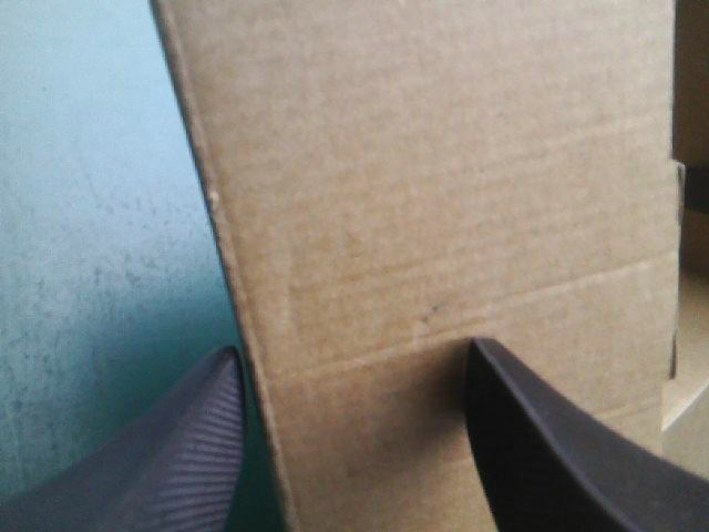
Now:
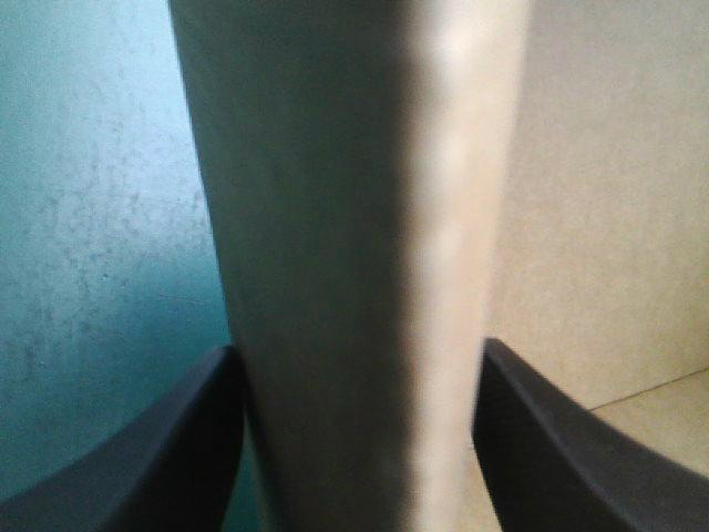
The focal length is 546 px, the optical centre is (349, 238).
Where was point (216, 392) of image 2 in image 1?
on the gripper
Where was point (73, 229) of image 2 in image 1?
out of view
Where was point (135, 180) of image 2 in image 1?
[40, 276]
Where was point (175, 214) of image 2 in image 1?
[83, 298]
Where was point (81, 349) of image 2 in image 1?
[19, 436]
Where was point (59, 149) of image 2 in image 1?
out of view
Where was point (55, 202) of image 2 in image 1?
out of view
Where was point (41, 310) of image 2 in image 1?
out of view
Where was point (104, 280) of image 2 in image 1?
[28, 371]
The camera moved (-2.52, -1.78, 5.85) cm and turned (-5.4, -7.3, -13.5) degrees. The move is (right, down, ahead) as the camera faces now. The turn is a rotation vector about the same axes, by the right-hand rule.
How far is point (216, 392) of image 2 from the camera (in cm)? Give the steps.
Same point in image 1: it moves with the camera, so can't triangulate
Estimated depth ≈ 9.8 cm
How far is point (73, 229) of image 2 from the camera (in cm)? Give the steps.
Same point in image 1: out of view, so can't triangulate
Estimated depth ≈ 29.6 cm
